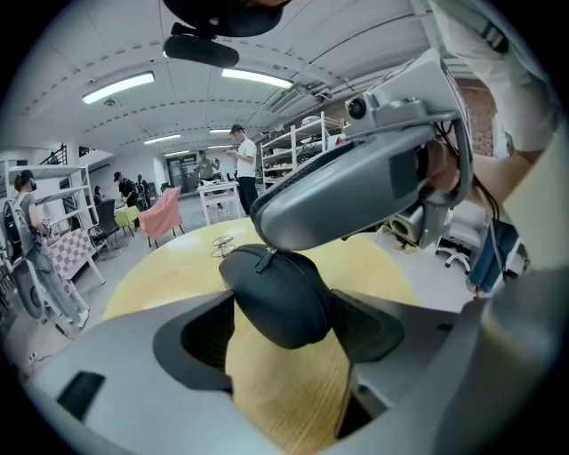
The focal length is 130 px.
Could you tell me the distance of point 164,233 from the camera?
1596 millimetres

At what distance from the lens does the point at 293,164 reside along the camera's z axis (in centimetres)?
314.5

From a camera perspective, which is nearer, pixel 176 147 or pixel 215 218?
pixel 215 218

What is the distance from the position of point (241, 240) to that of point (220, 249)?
0.063 metres

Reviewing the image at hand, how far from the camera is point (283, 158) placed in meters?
4.310

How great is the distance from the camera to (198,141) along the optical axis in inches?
194.51

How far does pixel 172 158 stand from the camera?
4.765 m

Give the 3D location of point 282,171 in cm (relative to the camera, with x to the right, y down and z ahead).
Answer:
(-0.7, -182.0, 413.1)

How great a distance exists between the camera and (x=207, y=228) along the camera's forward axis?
45.1cm

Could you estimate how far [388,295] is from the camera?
0.167 metres

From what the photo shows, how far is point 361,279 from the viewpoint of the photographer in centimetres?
20.9

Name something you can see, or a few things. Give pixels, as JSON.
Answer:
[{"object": "zip", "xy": [265, 261]}]

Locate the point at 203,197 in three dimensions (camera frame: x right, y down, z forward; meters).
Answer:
(-1.145, -0.430, 1.754)

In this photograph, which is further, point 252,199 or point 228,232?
point 252,199

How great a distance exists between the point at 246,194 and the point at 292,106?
8.864 feet

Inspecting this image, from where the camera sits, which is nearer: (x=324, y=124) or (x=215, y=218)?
(x=324, y=124)

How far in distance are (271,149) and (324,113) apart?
2.060 metres

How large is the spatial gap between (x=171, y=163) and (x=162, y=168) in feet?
1.526
